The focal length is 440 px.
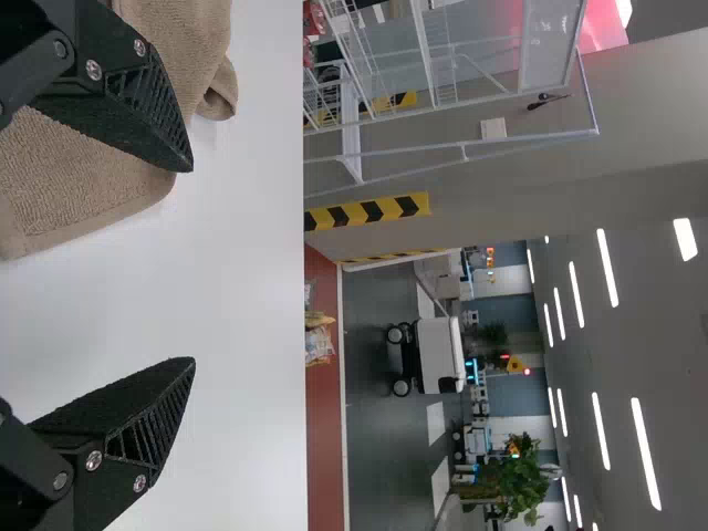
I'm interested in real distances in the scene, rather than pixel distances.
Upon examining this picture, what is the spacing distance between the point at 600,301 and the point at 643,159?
5.42 metres

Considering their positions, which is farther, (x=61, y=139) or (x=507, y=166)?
(x=507, y=166)

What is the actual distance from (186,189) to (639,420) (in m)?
6.42

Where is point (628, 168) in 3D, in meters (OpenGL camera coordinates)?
(1.225, 0.429, -1.961)

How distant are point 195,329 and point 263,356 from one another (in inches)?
4.40

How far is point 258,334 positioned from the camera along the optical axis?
1.449 ft

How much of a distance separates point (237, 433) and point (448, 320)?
4155 mm

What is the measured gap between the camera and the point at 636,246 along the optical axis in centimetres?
485.0

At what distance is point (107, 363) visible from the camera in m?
0.27

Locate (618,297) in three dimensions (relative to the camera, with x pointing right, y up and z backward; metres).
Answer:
(3.434, -0.453, -5.719)

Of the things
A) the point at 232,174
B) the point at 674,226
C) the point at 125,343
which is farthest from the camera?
the point at 674,226

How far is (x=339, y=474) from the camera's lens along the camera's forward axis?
2.77 m

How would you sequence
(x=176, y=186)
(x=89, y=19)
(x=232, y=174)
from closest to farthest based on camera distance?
(x=89, y=19) < (x=176, y=186) < (x=232, y=174)

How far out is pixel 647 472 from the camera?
17.016 ft

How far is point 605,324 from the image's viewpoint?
6.47 meters

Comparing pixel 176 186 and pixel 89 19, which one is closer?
pixel 89 19

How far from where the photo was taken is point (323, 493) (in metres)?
2.51

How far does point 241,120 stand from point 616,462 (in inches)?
323.14

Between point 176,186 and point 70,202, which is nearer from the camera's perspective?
point 70,202

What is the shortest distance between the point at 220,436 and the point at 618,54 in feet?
8.25

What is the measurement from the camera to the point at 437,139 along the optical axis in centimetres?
231.3

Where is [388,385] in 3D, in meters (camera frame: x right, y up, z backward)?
(0.297, -1.227, -4.348)

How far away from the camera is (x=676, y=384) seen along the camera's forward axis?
4205 millimetres
